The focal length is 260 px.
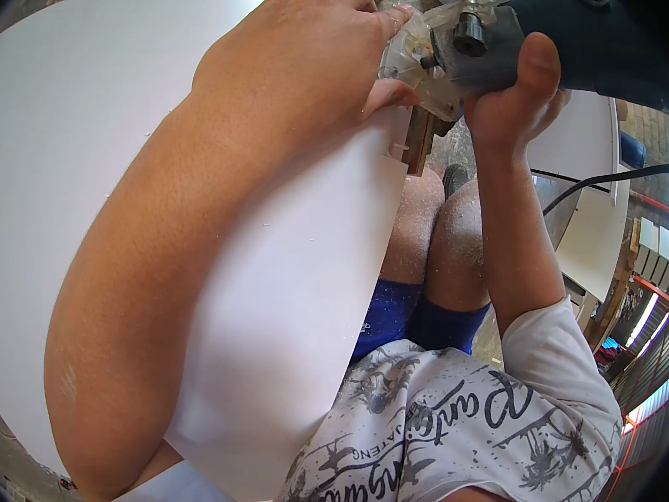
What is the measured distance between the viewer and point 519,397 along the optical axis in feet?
0.55

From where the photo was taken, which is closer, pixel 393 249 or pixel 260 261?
pixel 260 261

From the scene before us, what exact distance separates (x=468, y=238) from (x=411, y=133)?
0.19 meters

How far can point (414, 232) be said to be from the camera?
375 mm

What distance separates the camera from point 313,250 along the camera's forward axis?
179 millimetres

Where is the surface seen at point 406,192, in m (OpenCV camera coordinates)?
(0.112, -0.090, 0.378)

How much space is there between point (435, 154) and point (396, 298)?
55.2 cm

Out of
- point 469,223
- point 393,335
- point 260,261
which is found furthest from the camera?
point 393,335

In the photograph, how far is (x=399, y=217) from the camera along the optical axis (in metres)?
0.37

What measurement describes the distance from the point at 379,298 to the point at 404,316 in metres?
0.06

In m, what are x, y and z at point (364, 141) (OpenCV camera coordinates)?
(0.022, -0.076, 0.167)

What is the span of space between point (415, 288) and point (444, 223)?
113mm

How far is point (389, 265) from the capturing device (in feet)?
1.24

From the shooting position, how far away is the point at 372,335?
0.41 meters

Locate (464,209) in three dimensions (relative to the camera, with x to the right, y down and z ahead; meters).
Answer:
(0.187, -0.060, 0.331)

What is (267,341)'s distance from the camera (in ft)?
0.62

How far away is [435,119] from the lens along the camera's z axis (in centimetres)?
19.2

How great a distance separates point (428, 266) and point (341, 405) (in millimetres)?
253

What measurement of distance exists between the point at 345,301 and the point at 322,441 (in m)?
0.14

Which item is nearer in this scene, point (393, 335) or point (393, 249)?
point (393, 249)

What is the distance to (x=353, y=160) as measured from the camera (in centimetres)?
16.9

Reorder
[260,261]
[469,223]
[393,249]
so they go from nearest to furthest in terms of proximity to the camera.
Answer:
[260,261] < [469,223] < [393,249]
